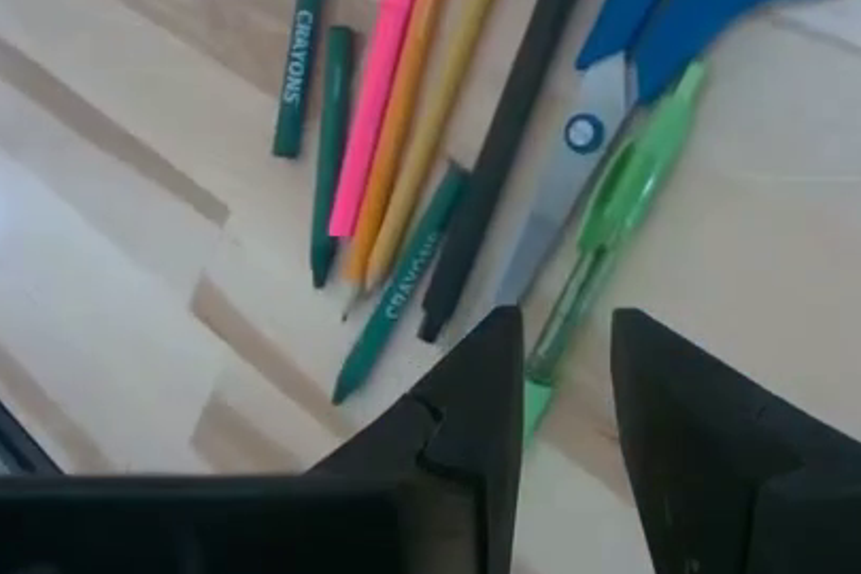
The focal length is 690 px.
how far ahead of the gripper tips is the green pen at [617, 211] along its axis
A. 0.08m
B. 0.14m
C. 0.23m
A
Is the tool tip left of the green pen at [617, 211]?
A. Yes
B. No
A
